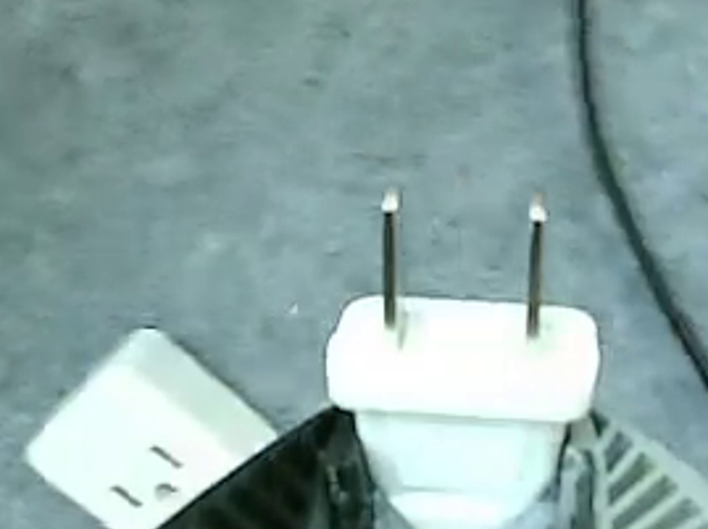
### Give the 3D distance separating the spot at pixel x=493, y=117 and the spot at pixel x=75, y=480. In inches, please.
~4.0 inches

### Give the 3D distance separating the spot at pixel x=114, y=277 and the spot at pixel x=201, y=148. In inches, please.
~1.3 inches

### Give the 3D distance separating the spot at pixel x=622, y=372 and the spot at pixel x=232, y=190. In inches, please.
~3.2 inches

